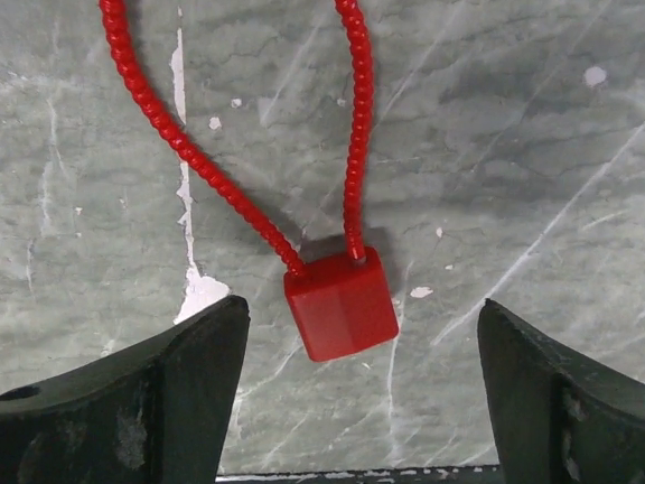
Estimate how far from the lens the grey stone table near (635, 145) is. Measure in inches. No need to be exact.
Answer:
The grey stone table near (635, 145) sits about 6 in away.
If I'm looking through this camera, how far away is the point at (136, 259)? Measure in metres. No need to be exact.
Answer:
It's 0.17 m away.
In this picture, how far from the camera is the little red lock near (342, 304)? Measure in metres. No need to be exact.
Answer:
It's roughly 0.16 m from the lens.
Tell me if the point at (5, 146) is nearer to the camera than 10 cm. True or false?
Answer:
False.
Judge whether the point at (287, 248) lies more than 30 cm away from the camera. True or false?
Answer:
False.
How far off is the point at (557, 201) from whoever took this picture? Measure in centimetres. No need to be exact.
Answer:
Approximately 16 cm.
